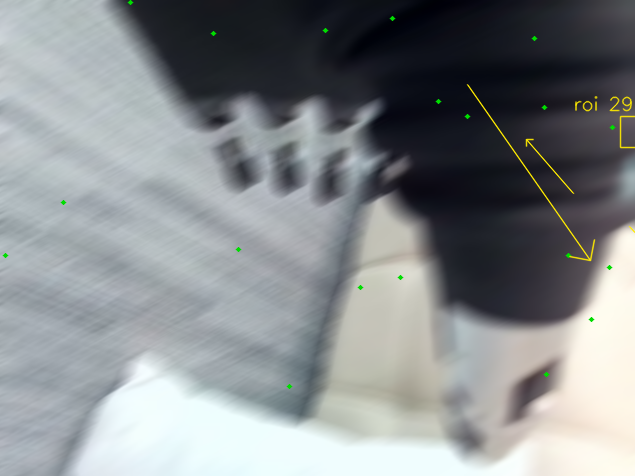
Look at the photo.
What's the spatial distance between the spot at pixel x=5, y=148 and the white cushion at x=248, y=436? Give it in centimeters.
41.5 centimeters
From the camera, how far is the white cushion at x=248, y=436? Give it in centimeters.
25.9 centimeters
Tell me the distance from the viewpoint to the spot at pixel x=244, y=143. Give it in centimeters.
14.2 centimeters
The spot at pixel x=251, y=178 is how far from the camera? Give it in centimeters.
17.3 centimeters
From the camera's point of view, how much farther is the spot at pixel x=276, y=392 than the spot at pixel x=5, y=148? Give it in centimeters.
13.2 centimeters
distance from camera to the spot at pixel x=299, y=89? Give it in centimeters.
7.4 centimeters
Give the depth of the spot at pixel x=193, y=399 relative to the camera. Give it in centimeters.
32.2 centimeters
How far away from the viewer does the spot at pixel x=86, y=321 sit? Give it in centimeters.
35.0 centimeters
